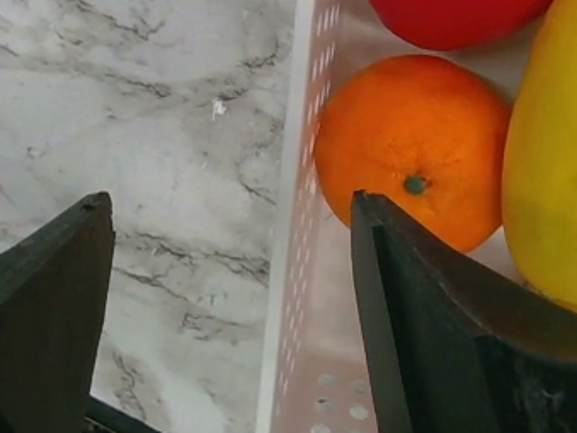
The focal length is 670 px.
Tell me: right or left, which direction moves the gripper away from the orange @ <412, 147>?
left
Determine whether a 10 cm forward translation of the gripper moves the fingertips beyond the point level with the orange @ <412, 147>. Reply YES or NO.
YES
